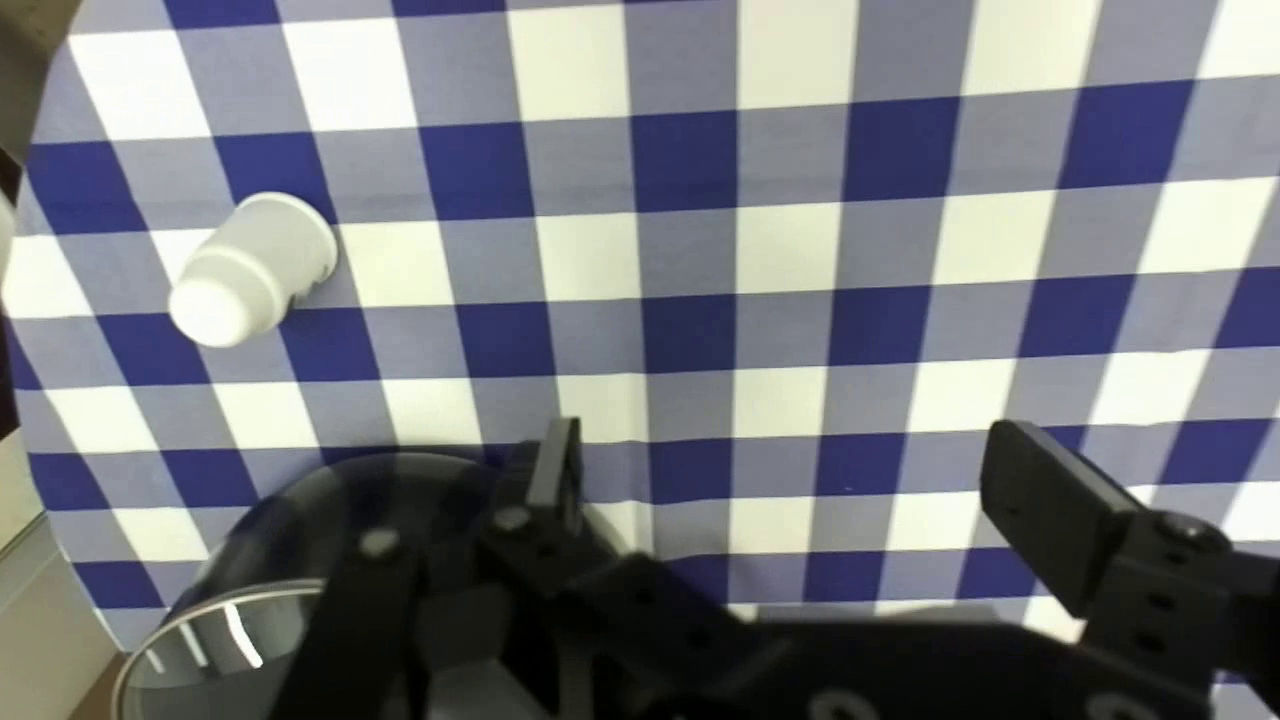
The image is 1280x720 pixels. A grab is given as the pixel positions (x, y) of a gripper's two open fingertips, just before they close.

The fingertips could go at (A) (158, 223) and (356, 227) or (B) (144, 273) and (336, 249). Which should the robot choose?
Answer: B

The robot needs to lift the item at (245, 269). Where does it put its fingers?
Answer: [[184, 217], [308, 330]]

